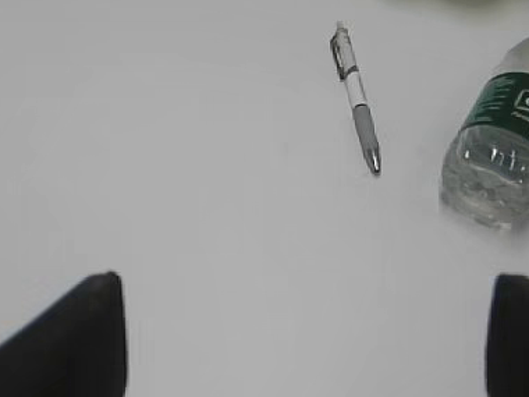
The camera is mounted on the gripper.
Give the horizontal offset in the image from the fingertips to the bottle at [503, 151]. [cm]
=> right by 11.7
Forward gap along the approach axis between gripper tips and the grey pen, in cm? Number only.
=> 40.3
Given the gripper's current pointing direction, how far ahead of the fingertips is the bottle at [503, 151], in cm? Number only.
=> 26.0
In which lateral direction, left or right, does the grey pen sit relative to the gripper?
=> right
